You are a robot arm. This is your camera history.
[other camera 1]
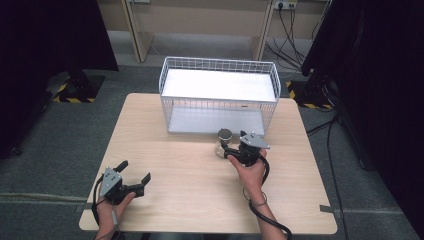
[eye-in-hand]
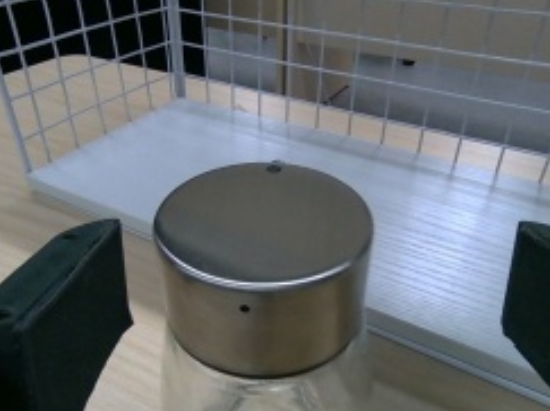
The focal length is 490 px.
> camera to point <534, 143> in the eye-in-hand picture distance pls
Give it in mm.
1592
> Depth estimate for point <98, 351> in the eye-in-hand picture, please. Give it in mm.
84
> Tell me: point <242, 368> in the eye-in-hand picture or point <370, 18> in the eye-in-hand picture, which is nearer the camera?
point <242, 368> in the eye-in-hand picture
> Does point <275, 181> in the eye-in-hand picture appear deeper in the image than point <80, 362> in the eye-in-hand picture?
yes
